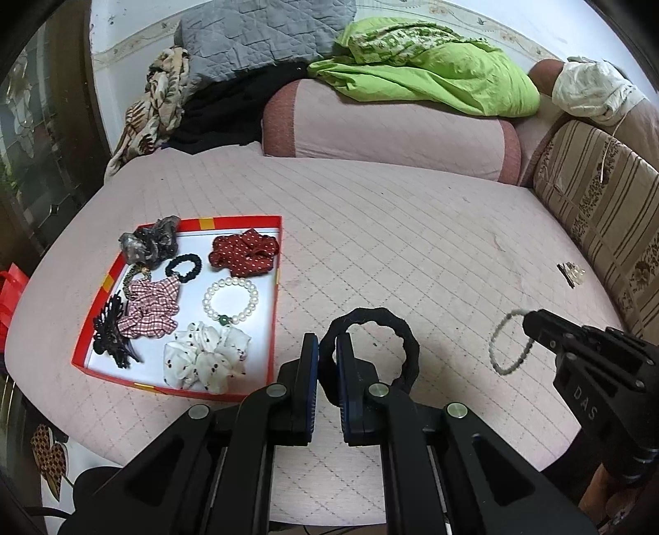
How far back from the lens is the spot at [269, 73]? 556 mm, roughly.
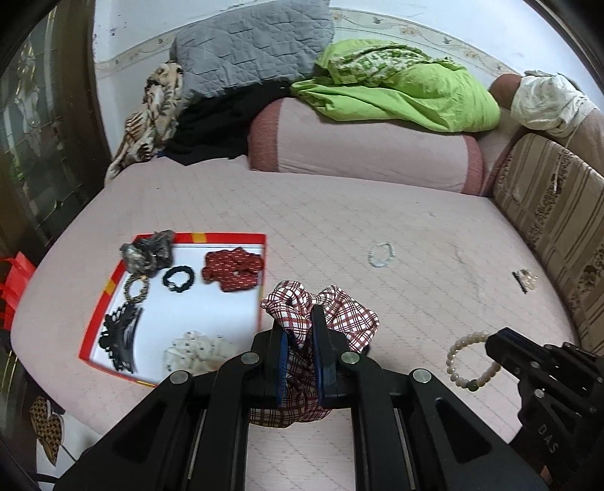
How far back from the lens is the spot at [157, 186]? 560 mm, roughly.
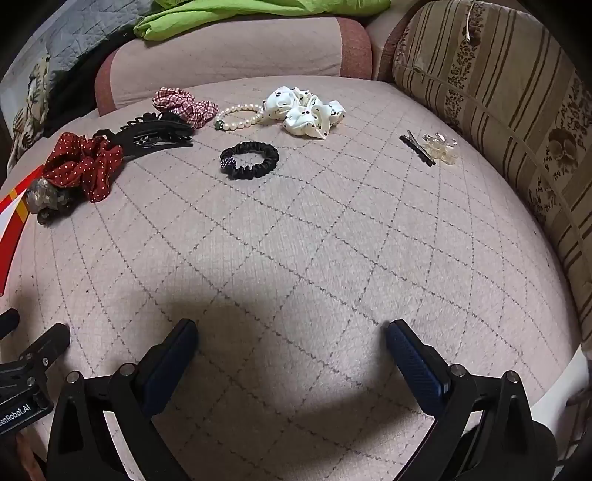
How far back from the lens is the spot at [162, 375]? 68 mm, roughly.
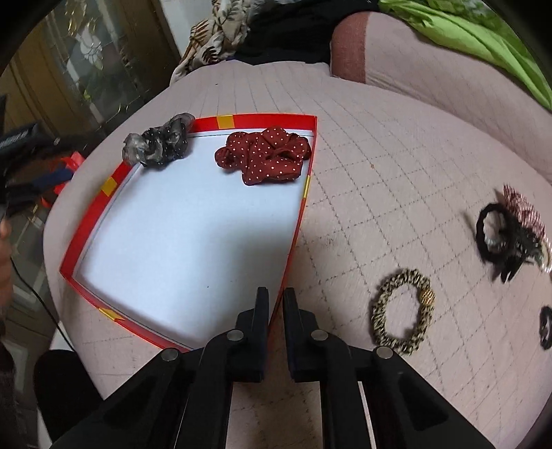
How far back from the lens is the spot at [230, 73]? 442 mm, roughly.
